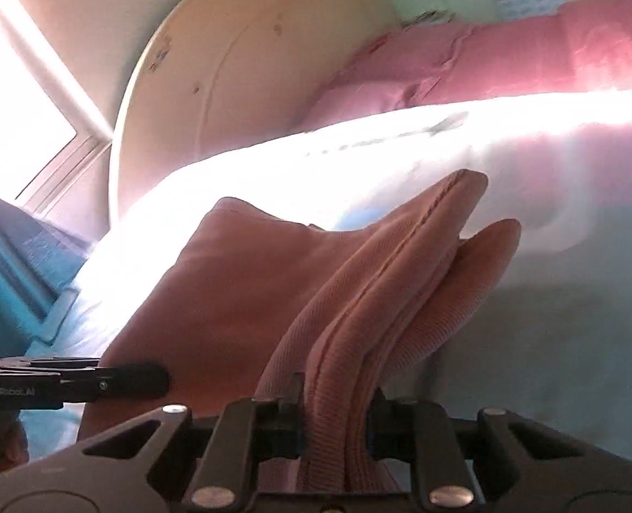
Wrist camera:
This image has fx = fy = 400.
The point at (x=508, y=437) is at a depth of 7.0 cm.
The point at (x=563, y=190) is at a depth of 26.1 cm.
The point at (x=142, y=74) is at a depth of 83.9 cm.
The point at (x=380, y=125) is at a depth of 48.0 cm.
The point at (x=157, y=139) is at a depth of 88.7 cm.
